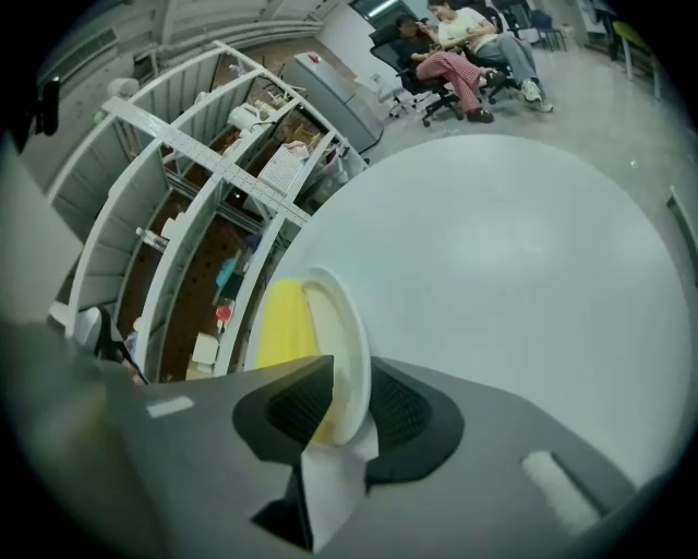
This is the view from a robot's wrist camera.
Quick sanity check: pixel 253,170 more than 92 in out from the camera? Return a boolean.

False

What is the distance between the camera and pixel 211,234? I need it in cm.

106.3 cm.

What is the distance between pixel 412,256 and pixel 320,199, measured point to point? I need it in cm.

123.9 cm.

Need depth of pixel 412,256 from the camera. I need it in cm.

12.1 cm.

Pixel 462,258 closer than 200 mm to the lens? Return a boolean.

True

